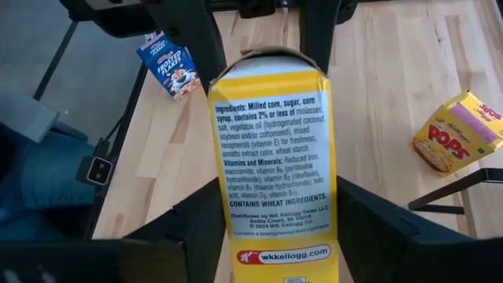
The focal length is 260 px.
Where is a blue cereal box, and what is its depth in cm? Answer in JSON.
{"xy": [167, 59], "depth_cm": 45.1}
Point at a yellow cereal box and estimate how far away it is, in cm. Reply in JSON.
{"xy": [460, 134], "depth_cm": 31.2}
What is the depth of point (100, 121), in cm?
145.5
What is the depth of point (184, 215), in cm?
7.0
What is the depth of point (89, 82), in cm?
160.1
